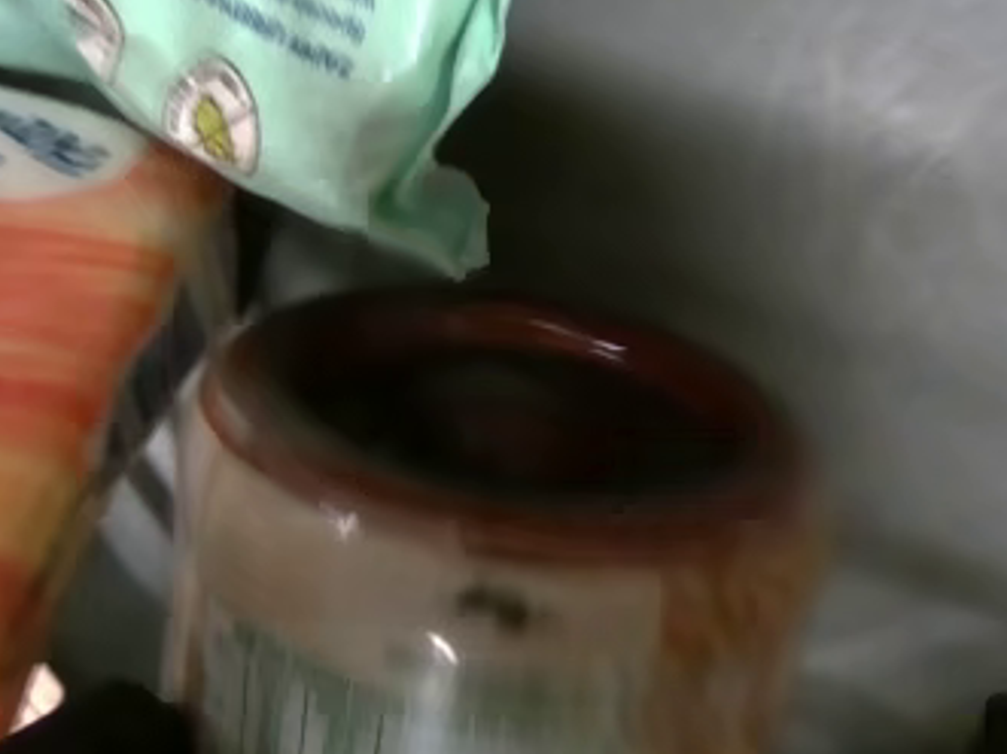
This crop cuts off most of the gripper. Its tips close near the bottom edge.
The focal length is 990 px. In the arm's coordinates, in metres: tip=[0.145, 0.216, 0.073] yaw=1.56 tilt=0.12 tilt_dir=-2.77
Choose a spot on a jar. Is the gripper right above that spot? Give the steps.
Jar: pixel (430, 557)
Where the gripper would land: (557, 738)
Offset right in the picture ≈ -0.008 m
Offset up in the picture ≈ 0.026 m
Picture right, in the arm's axes = (cos(yaw), sin(yaw)) = (cos(1.56), sin(1.56)) = (0.011, 1.000)
Picture up, in the arm's axes = (-sin(yaw), cos(yaw)) = (-1.000, 0.011)
Move = offset right · picture right + offset up · picture up = -0.008 · (0.011, 1.000) + 0.026 · (-1.000, 0.011) = (-0.026, -0.008) m
Goal = tip + move = (0.145, 0.216) + (-0.026, -0.008) = (0.119, 0.208) m
Distance to move = √((-0.026)² + (-0.008)²) = 0.027 m
Lined up (within 0.02 m)? 0.027 ≥ 0.02, so no
